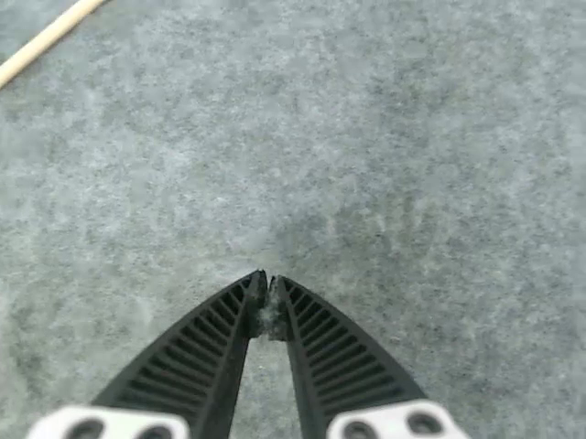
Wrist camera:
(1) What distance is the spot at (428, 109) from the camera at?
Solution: 6.7 inches
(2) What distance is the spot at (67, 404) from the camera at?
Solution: 6.0 inches
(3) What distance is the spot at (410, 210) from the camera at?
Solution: 6.4 inches
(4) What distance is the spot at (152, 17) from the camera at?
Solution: 7.1 inches
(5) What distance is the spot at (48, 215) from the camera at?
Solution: 6.5 inches
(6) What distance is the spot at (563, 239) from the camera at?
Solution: 6.3 inches
